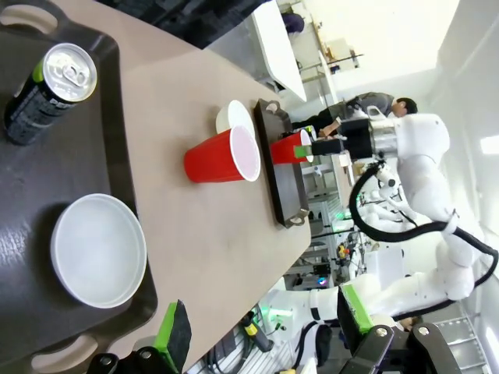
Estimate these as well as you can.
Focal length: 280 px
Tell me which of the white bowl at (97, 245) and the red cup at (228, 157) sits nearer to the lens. The white bowl
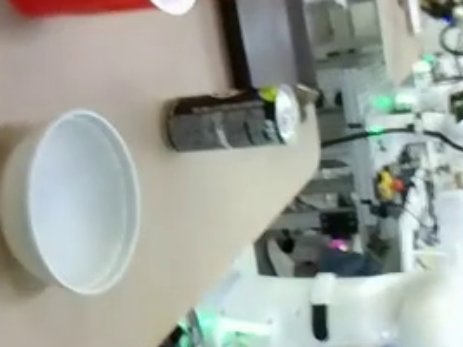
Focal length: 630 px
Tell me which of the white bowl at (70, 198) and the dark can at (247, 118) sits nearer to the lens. The white bowl
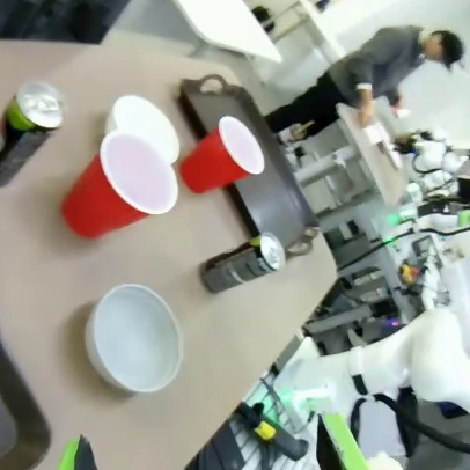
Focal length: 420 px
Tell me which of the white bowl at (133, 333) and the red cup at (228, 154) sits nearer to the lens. The white bowl
